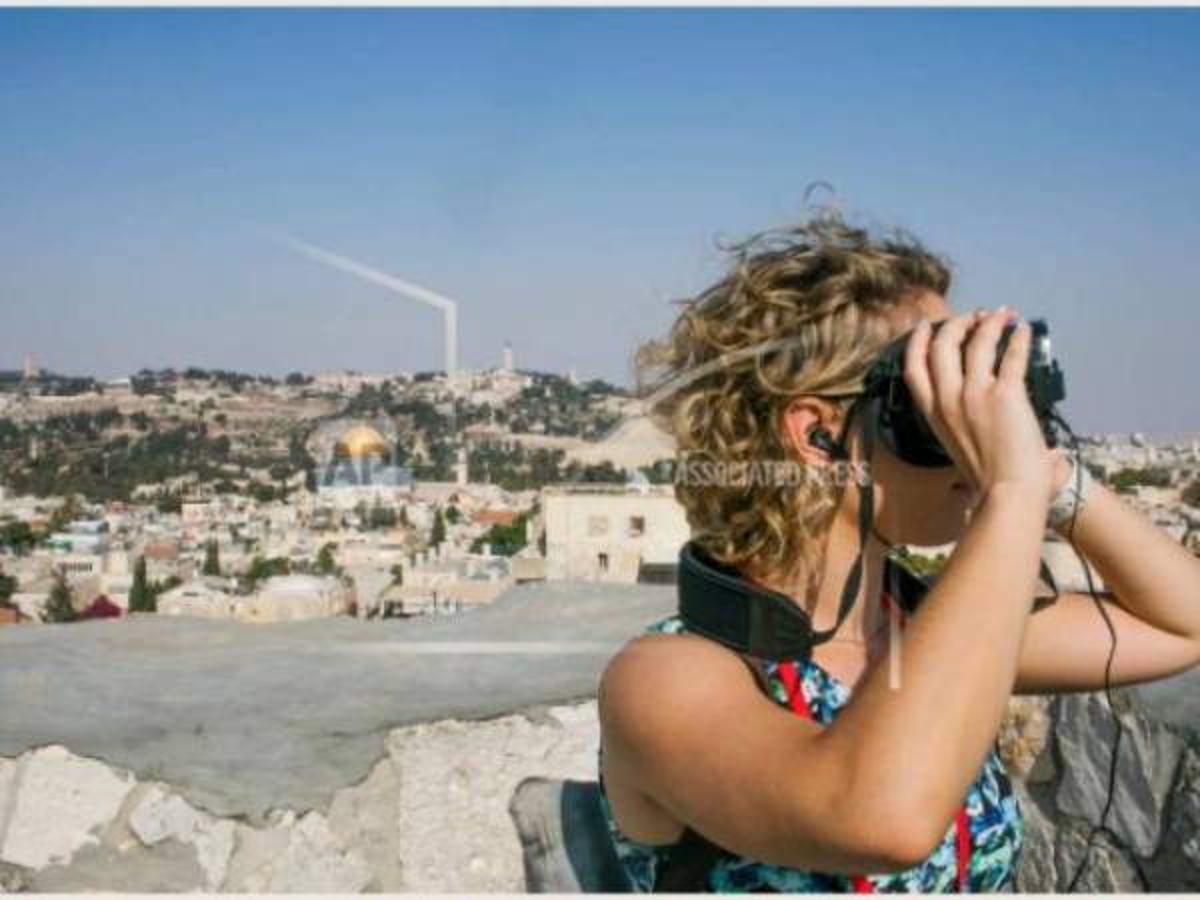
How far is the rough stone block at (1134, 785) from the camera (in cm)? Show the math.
Edge pixels: (1132, 709), (1133, 851)
Physical size ≈ 19.7 cm
Apparent size = sqrt((1133 - 1132)^2 + (851 - 709)^2) = 142 px
Focal length ≈ 1220 px
Depth = focal length * physical size / apparent size = 1220 * 19.7 / 142 = 169.3 cm
